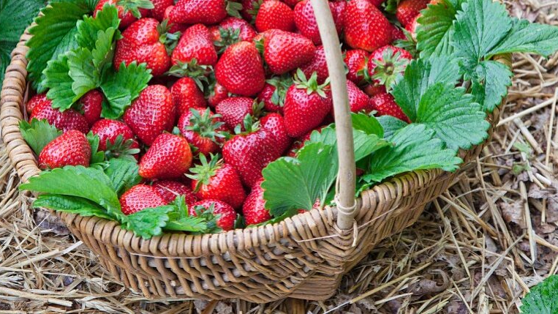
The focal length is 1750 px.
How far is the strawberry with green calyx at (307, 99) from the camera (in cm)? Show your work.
Endpoints: (299, 69), (299, 138)
Actual size ≈ 4.7 cm
Size in pixels = 138 - 69 = 69 px
Depth = focal length * actual size / size in pixels = 1750 * 4.7 / 69 = 119.2 cm
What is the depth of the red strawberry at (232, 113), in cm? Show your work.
Endpoints: (223, 121), (253, 98)
Actual size ≈ 2.6 cm
Size in pixels = sqrt((253 - 223)^2 + (121 - 98)^2) = 38 px
Depth = focal length * actual size / size in pixels = 1750 * 2.6 / 38 = 119.7 cm
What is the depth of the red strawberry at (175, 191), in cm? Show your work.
Endpoints: (151, 184), (196, 199)
Actual size ≈ 3.3 cm
Size in pixels = sqrt((196 - 151)^2 + (199 - 184)^2) = 47 px
Depth = focal length * actual size / size in pixels = 1750 * 3.3 / 47 = 122.9 cm
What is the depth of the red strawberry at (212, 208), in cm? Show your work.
Endpoints: (191, 206), (234, 227)
Actual size ≈ 3.2 cm
Size in pixels = sqrt((234 - 191)^2 + (227 - 206)^2) = 48 px
Depth = focal length * actual size / size in pixels = 1750 * 3.2 / 48 = 116.7 cm
